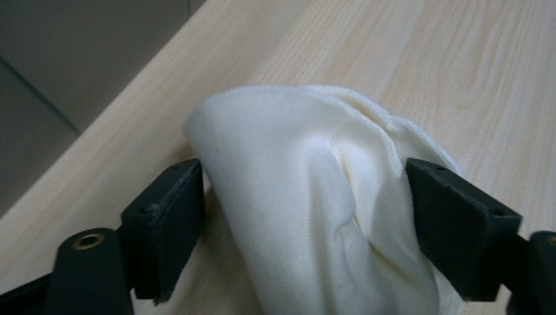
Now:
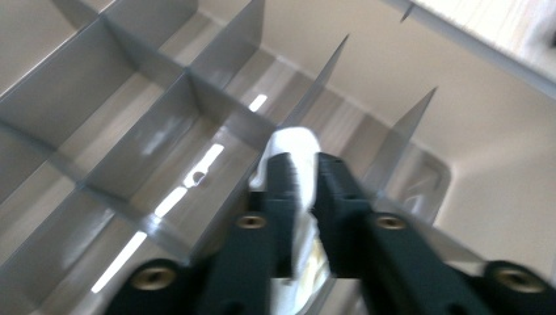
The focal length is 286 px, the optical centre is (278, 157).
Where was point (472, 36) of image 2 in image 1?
out of view
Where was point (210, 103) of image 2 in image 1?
out of view
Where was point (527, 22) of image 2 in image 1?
out of view
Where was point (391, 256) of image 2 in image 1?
on the gripper
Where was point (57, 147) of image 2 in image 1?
out of view
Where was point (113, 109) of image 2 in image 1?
out of view
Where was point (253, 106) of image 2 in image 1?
out of view
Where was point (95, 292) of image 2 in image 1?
out of view
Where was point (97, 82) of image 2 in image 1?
out of view
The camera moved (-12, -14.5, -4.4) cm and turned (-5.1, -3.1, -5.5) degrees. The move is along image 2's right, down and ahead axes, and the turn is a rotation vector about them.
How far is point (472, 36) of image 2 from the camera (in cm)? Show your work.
In image 1: out of view, so can't triangulate
Depth by eye ≈ 13.6 cm
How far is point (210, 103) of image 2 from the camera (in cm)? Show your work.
In image 1: out of view, so can't triangulate
Depth by eye ≈ 16.9 cm
